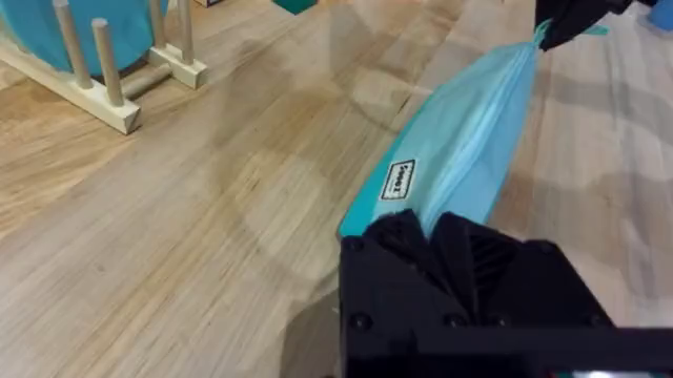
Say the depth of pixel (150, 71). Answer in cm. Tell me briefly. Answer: Pixel (150, 71) sits about 28.4 centimetres away.
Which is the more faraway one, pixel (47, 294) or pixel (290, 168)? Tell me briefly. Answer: That would be pixel (290, 168).
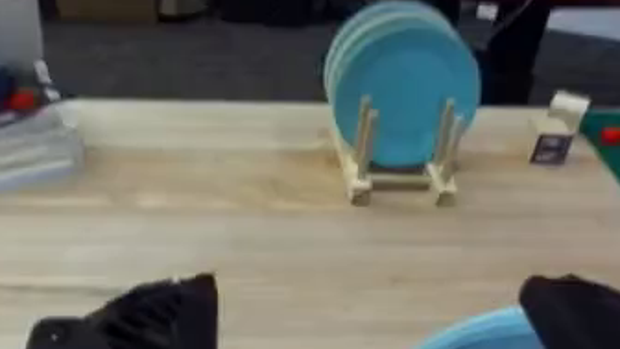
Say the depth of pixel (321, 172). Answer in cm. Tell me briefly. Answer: Pixel (321, 172) sits about 57.8 centimetres away.
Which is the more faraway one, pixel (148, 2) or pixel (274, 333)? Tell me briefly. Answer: That would be pixel (148, 2).
